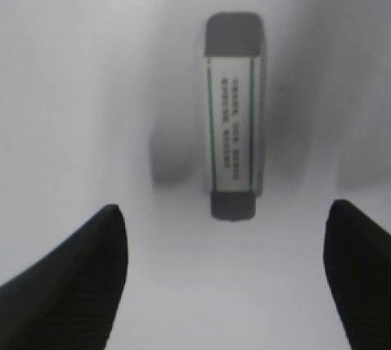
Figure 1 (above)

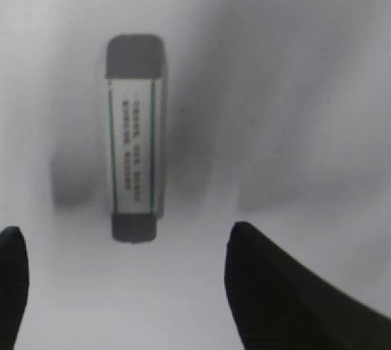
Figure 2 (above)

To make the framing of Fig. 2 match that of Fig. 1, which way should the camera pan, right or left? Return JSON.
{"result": "left"}
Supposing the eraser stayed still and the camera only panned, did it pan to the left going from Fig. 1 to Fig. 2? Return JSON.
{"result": "no"}
